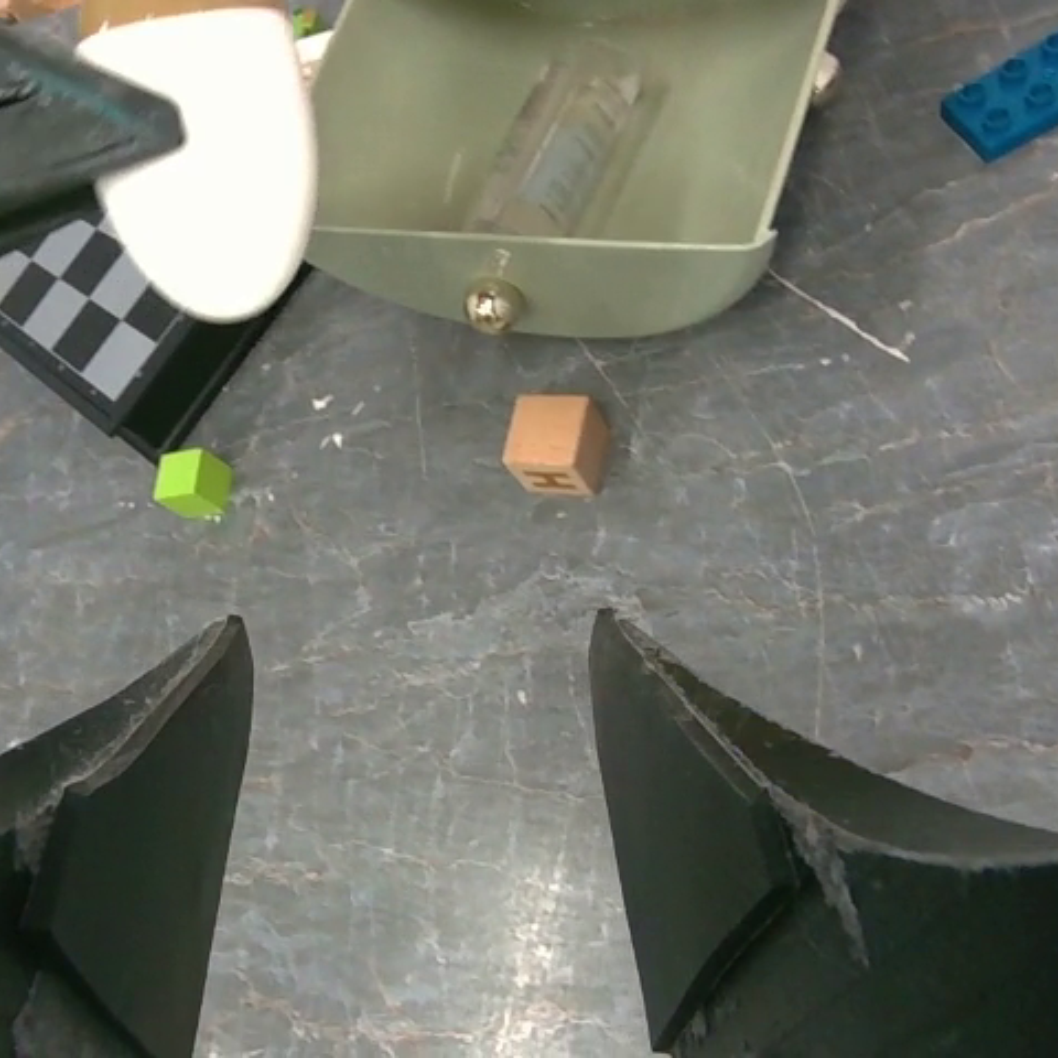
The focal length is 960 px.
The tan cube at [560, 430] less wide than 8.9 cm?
yes
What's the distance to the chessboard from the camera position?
47.4 cm
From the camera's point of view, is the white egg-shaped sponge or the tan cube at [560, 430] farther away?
the tan cube
